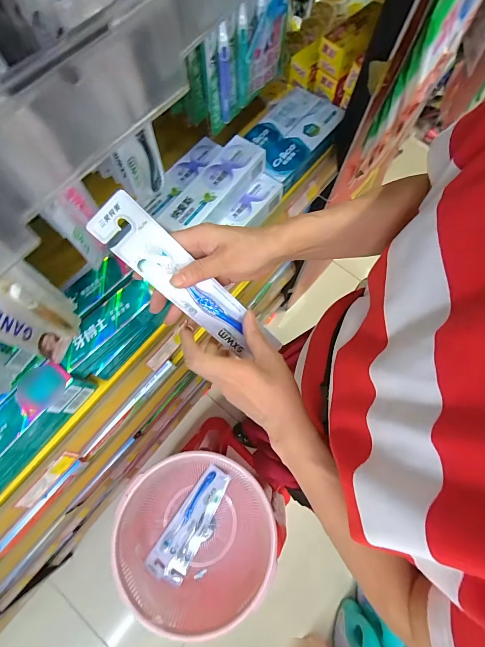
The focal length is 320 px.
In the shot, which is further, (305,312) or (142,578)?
(305,312)

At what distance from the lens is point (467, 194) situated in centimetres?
21.1

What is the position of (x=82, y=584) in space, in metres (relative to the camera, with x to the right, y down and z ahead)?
(-0.570, 0.933, 1.143)

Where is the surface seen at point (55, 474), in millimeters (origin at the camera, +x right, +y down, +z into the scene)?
(-262, 211, 449)

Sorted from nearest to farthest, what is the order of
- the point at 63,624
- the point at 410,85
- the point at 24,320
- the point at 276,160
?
the point at 24,320, the point at 410,85, the point at 276,160, the point at 63,624

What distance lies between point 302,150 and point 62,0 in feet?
1.312

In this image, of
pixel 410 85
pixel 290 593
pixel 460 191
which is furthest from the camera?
pixel 290 593

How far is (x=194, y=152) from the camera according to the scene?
54.0 cm

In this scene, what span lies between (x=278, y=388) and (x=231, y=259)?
13.0 cm

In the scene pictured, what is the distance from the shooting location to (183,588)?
65.8 centimetres

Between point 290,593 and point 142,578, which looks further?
point 290,593

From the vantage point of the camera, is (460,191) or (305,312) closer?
(460,191)

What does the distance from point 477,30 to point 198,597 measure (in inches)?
43.23

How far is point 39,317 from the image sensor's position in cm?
28.3

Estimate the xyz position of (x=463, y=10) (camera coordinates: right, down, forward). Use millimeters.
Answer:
(249, -352, 360)

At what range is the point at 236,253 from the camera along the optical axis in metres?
0.296

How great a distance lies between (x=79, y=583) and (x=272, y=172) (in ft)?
4.795

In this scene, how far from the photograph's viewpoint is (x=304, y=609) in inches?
41.16

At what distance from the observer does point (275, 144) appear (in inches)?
21.13

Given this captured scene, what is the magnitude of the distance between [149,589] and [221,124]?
85.6 cm

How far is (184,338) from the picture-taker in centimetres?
31.5

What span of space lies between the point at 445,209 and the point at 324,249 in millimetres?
133

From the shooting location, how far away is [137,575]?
0.646 m
